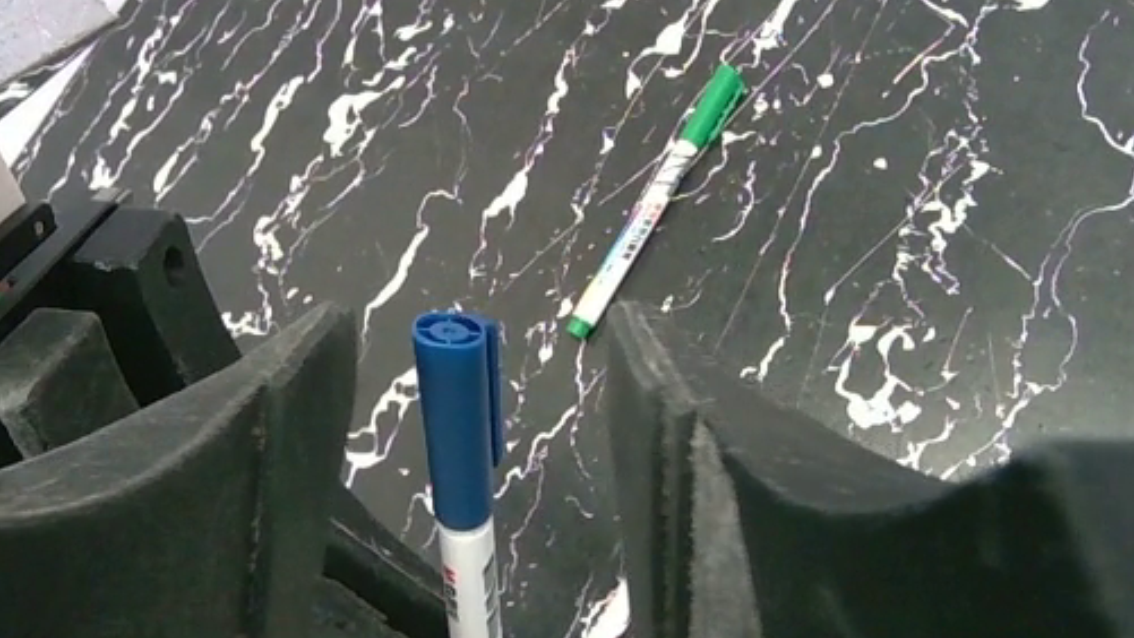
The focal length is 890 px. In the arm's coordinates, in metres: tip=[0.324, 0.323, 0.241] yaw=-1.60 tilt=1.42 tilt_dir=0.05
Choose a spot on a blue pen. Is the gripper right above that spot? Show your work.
Blue pen: pixel (458, 347)
Where the gripper would land: (478, 318)
Error right in the picture ≈ 0.001 m
Error up in the picture ≈ -0.008 m
Picture right, in the arm's axes = (cos(yaw), sin(yaw)) = (cos(-1.60), sin(-1.60)) = (-0.029, -1.000)
Picture up, in the arm's axes = (-sin(yaw), cos(yaw)) = (1.000, -0.029)
Move = error right * picture right + error up * picture up = 0.001 * (-0.029, -1.000) + (-0.008) * (1.000, -0.029) = (-0.008, -0.001) m
Goal = tip + move = (0.324, 0.323) + (-0.008, -0.001) = (0.316, 0.322) m
Length of the move = sqrt((-0.008)^2 + (-0.001)^2) = 0.008 m
Lined up (within 0.02 m)? 0.008 < 0.02, so yes
